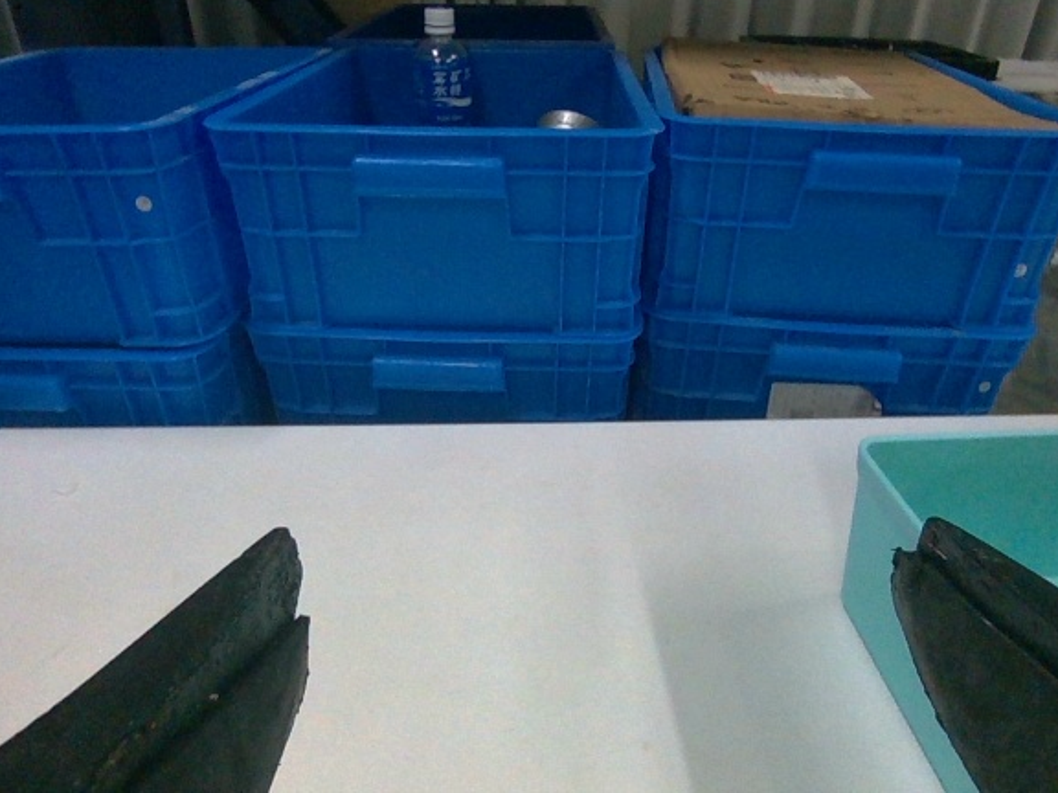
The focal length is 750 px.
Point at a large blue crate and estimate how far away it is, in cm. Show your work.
Position in the image: (386, 223)
Edge pixels: (231, 185), (644, 191)
Apparent size = √((644 − 231)² + (191 − 185)²) = 413 px
Real size ≈ 29.0 cm
Distance = focal length × real size / apparent size = 750 × 29.0 / 413 = 52.7 cm
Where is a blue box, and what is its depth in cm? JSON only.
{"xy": [827, 223], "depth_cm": 56.4}
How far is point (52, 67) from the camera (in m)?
0.739
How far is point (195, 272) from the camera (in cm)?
53.1
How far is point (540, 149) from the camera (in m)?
0.502
